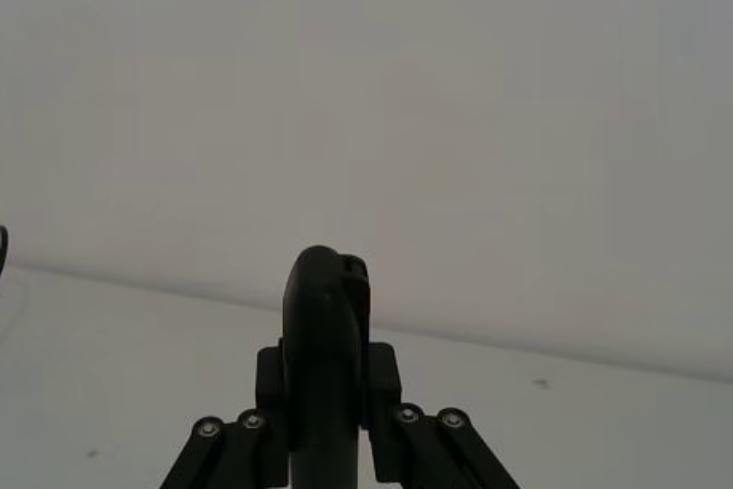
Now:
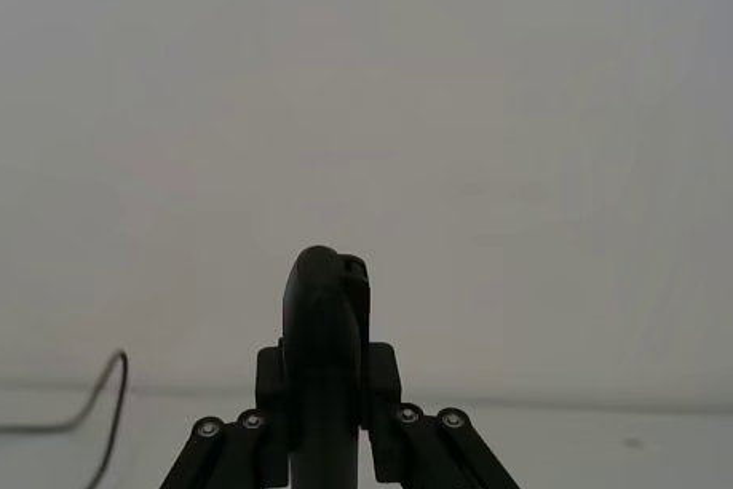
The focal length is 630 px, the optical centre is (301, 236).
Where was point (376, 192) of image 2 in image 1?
[327, 86]
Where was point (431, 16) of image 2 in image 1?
out of view
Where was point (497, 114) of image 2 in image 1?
[475, 22]
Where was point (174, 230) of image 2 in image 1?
[91, 92]
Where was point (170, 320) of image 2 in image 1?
[70, 194]
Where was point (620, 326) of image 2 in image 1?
[546, 270]
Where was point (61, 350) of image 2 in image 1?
out of view
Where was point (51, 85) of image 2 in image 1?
out of view
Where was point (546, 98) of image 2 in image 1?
[531, 14]
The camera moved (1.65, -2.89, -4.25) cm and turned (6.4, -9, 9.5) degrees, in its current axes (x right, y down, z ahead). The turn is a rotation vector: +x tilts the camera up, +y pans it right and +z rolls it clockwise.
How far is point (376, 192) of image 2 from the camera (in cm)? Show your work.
In image 1: (327, 86)
Lens distortion: small
Without the rotation = (327, 86) rotated by (-6.4, 9, -9.5) degrees = (406, 146)
Parallax in y = 146 - 192 = -46 px
Pixels from centre = 146 - 236 = -90 px
Depth = (focal length * move down - pixels from centre * move ahead) / parallax = (630 * (-2.89) - (-90) * (-4.25)) / (-46) = (-1820.7 - 382.5) / (-46) = -2203.2 / (-46) = 47.9 cm
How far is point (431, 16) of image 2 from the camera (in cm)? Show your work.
In image 1: out of view, so can't triangulate
Estimated depth ~ 41.9 cm
